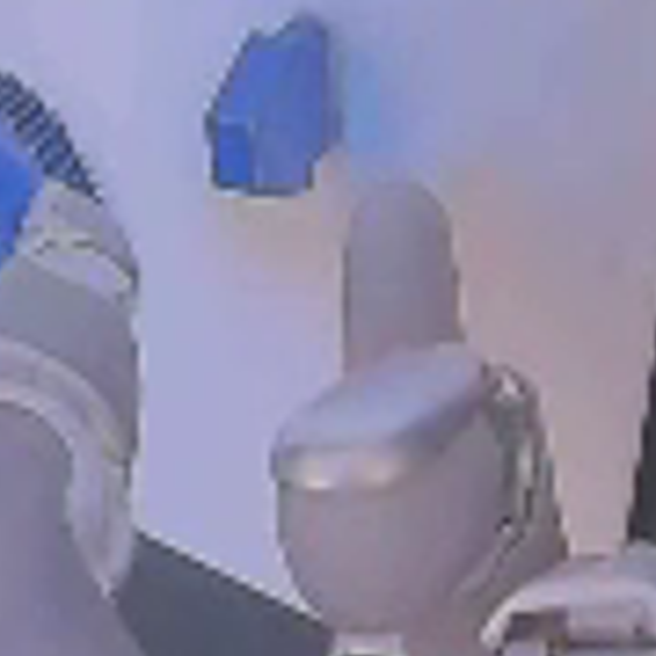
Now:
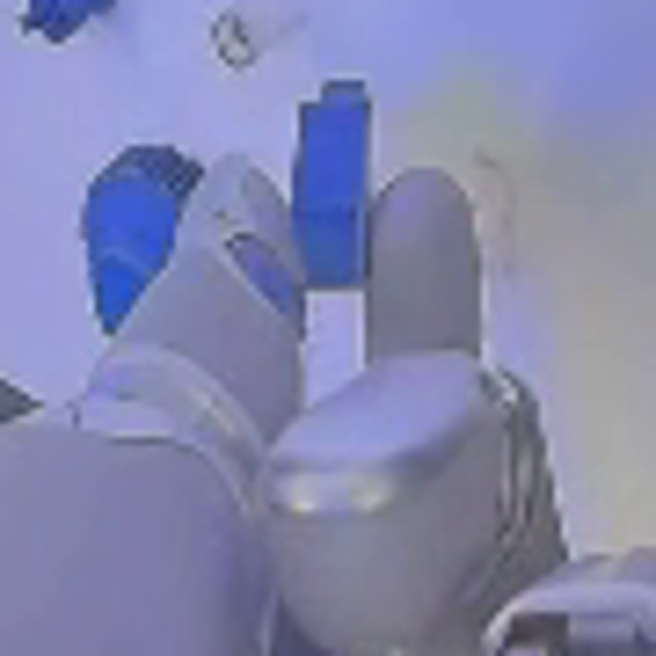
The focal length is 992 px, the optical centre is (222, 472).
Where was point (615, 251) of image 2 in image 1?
[443, 85]
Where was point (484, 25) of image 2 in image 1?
out of view
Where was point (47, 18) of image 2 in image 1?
out of view
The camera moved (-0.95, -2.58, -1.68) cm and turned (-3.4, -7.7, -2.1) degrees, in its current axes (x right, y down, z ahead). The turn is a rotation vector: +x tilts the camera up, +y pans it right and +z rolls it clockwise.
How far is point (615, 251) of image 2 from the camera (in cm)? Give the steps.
Match in image 1: (443, 85)
Lens distortion: too large to triangulate
Depth by eye ~ 15.6 cm
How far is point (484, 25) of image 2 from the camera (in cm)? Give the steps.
Match in image 1: out of view, so can't triangulate
Depth by eye ~ 15.2 cm
